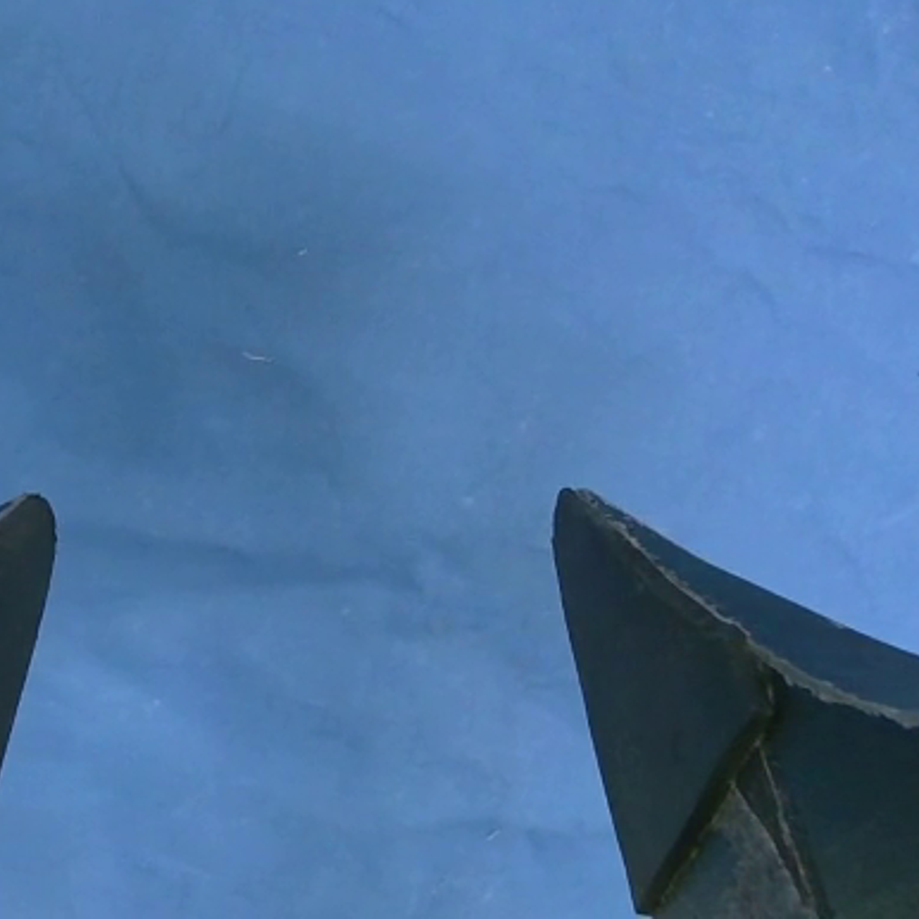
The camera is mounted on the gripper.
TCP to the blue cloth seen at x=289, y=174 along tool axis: 3.6 in
